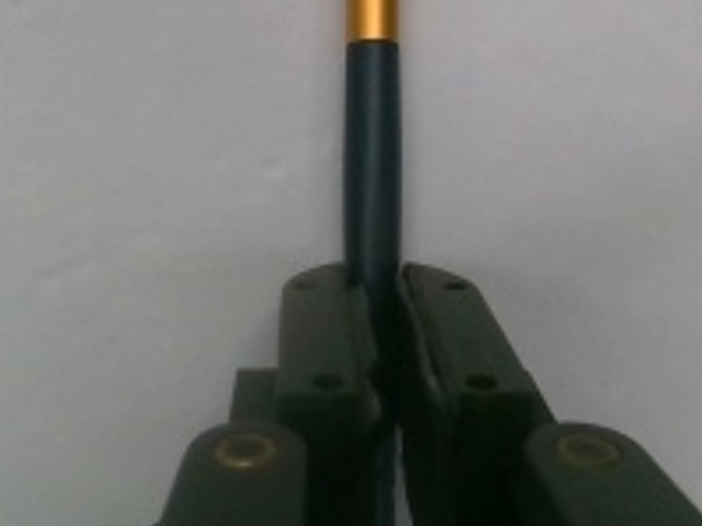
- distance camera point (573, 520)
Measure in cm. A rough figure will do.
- Approximately 6 cm
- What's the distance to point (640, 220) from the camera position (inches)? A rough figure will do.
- Approximately 5 in
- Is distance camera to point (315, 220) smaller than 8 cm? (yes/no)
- No
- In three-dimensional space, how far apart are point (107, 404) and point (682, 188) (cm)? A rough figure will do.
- Approximately 9 cm
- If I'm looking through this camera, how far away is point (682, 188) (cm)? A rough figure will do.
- Approximately 12 cm
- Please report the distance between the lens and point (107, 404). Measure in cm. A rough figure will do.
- Approximately 11 cm
